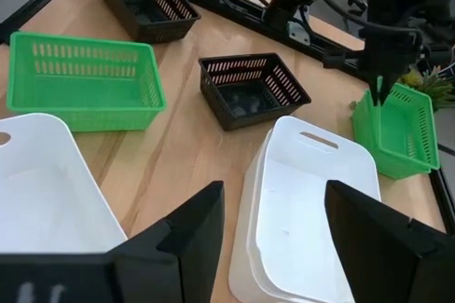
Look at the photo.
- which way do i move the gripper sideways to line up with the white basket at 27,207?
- Left
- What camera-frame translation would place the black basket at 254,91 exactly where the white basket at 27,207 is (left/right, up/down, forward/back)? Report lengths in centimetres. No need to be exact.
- Left: 22 centimeters, down: 15 centimeters, back: 22 centimeters
